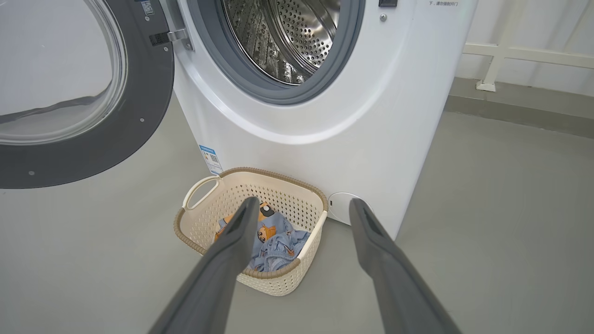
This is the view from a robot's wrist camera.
Comparing the spot at pixel (164, 34) with the spot at pixel (496, 174), the nearer to the camera is the spot at pixel (164, 34).
Along the camera's viewing axis, the basket at (274, 172) is fifty-four centimetres out.
The camera is separated from the white rail at (510, 52) by seventy-nine centimetres.
Comparing how far the spot at pixel (251, 186) and the spot at pixel (542, 23) are from the camera, the nearer is the spot at pixel (251, 186).
The range from the camera to the spot at pixel (474, 125) is eighty-five centimetres.
The estimated depth of the spot at pixel (540, 53) from the camera is seventy-five centimetres.
